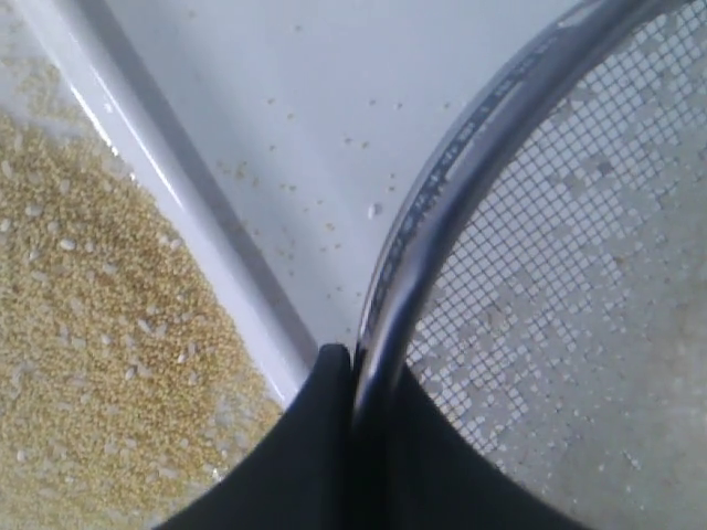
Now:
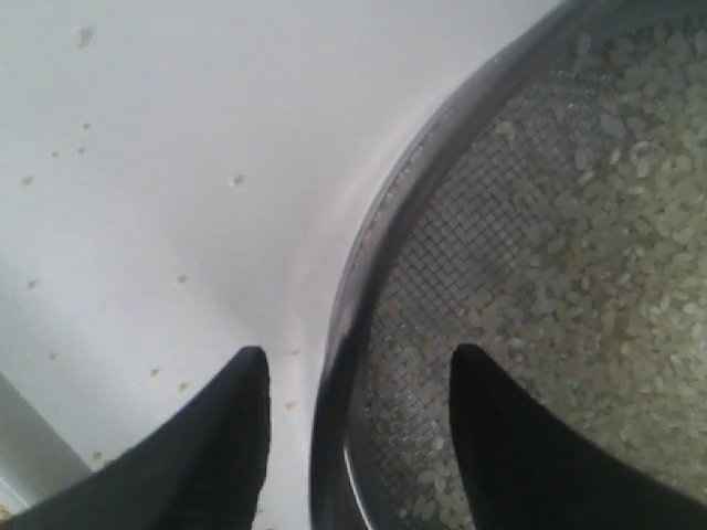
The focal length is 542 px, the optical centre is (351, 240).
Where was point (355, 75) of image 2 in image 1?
out of view
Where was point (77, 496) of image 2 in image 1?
on the gripper
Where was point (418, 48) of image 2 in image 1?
out of view
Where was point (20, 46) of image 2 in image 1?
out of view
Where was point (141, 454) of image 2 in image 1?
on the gripper
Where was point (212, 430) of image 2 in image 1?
on the gripper
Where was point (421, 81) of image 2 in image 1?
out of view
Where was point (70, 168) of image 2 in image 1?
out of view
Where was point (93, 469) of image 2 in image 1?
on the gripper
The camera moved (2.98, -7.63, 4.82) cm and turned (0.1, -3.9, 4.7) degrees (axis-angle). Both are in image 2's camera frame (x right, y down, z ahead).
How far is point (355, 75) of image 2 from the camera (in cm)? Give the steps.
Match in image 1: out of view, so can't triangulate
Estimated depth ≈ 12.7 cm
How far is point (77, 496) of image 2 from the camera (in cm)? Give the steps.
Match in image 1: it moves with the camera, so can't triangulate
Estimated depth ≈ 6.6 cm
